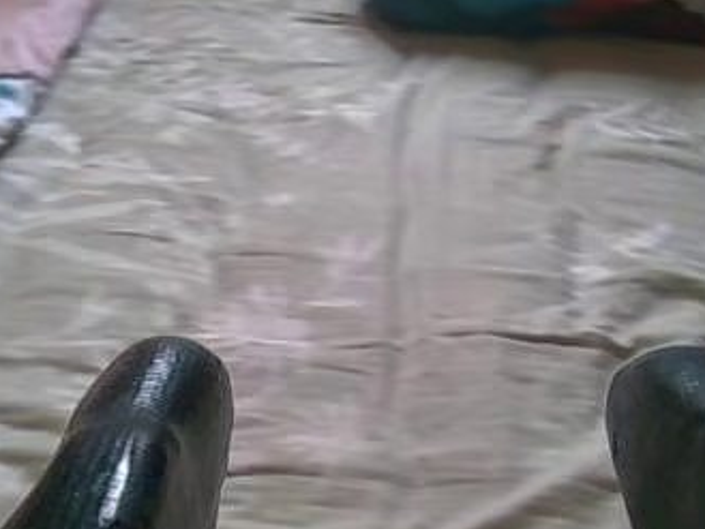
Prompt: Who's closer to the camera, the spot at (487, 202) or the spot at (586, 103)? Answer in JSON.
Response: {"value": "spot at (487, 202)"}

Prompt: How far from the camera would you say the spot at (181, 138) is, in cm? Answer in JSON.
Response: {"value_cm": 78.5}

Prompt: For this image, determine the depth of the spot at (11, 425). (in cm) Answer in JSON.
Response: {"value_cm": 49.9}

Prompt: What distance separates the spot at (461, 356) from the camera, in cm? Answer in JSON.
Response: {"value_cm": 57.9}

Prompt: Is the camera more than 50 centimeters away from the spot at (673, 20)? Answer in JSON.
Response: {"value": true}

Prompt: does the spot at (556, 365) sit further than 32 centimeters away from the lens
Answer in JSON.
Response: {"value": true}

